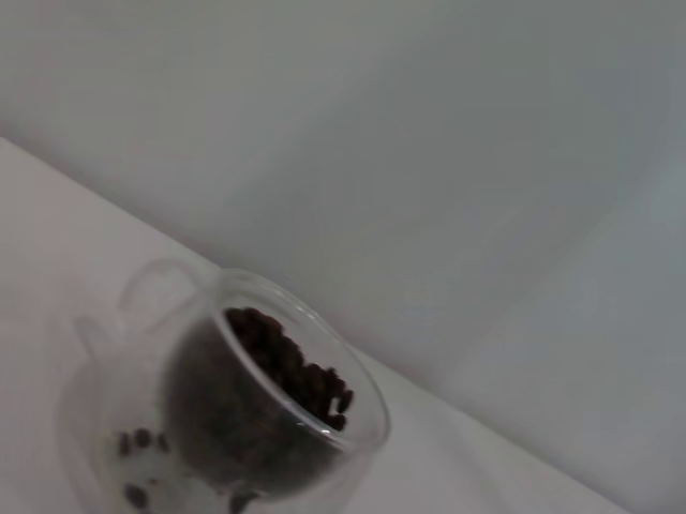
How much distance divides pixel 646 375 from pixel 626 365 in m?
0.035

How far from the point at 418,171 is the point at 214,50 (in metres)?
0.173

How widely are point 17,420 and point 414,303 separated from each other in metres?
0.357

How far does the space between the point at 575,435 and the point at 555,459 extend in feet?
0.125

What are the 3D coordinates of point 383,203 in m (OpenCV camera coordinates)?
(0.036, -0.043, 0.496)

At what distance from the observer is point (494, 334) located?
59.6cm

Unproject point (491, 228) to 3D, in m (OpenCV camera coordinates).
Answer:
(0.127, -0.026, 0.534)

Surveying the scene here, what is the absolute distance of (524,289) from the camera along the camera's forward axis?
22.72 inches

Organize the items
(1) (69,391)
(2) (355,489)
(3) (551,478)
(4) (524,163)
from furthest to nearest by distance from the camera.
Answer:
(3) (551,478), (4) (524,163), (2) (355,489), (1) (69,391)

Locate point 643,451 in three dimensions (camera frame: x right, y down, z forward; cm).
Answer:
(35.4, 22.1, 75.9)

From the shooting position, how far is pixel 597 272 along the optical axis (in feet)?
1.924

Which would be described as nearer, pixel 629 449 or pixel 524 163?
pixel 524 163

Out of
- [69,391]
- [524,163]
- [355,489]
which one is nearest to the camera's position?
[69,391]

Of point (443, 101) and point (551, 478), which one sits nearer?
point (443, 101)

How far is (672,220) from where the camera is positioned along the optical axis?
1.877ft

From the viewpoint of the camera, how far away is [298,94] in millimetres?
432

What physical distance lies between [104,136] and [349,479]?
10.27 inches

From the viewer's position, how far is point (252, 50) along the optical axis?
0.409 metres

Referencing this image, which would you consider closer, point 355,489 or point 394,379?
point 355,489

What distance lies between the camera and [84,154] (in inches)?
16.29

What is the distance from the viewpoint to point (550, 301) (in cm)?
59.1

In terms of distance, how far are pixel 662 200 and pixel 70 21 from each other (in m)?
0.473

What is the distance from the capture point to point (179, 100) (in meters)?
0.413
